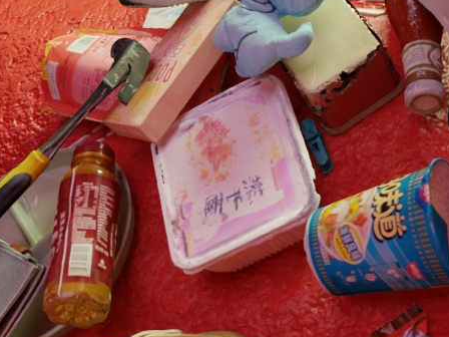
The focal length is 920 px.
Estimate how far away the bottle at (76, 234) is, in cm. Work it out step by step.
Edges: (97, 141), (73, 327)
True size ≈ 16.9 cm
Apparent size = sqrt((97 - 73)^2 + (327 - 141)^2) = 188 px
Distance = focal length * true size / apparent size = 920 * 16.9 / 188 = 82.7 cm
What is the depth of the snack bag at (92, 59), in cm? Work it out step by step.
Edges: (45, 46), (199, 46)
True size ≈ 16.1 cm
Apparent size = 199 - 45 = 154 px
Distance = focal length * true size / apparent size = 920 * 16.1 / 154 = 96.2 cm
